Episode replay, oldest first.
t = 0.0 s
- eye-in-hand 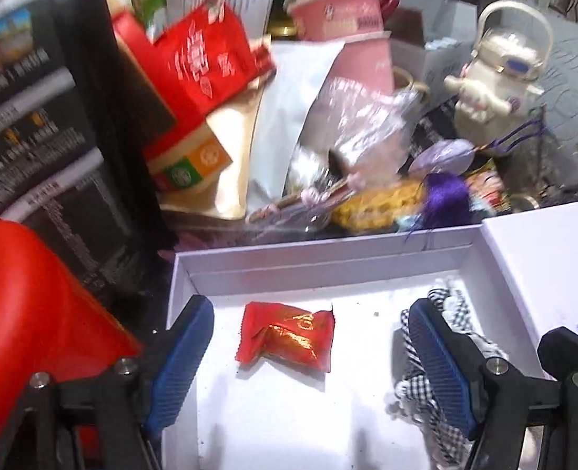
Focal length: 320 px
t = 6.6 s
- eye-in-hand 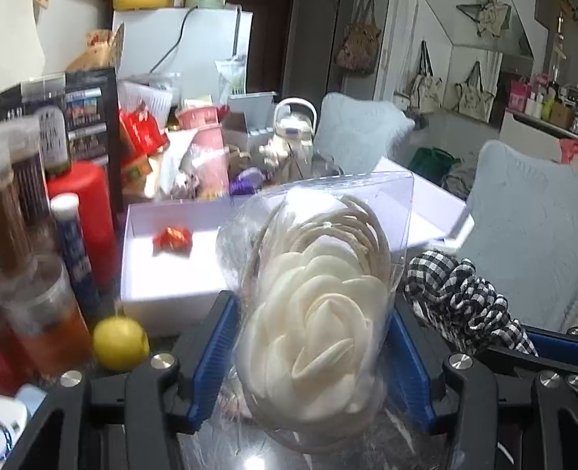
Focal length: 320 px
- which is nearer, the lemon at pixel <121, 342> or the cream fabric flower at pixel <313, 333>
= cream fabric flower
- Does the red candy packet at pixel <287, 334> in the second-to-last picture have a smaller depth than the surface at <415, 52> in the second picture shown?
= yes
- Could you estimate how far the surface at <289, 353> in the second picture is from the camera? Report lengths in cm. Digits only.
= 8.4
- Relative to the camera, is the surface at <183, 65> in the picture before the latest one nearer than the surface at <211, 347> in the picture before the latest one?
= no
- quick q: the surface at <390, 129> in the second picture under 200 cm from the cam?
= yes
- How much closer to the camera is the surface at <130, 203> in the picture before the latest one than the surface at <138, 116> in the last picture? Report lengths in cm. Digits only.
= 39.6
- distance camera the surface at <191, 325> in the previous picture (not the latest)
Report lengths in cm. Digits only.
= 9.9
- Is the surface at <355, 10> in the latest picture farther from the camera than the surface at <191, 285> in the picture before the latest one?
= yes
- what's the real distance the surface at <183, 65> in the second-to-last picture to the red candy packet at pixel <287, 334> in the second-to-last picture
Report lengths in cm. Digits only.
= 25.0
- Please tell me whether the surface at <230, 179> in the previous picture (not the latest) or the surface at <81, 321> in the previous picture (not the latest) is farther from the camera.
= surface at <230, 179> in the previous picture (not the latest)
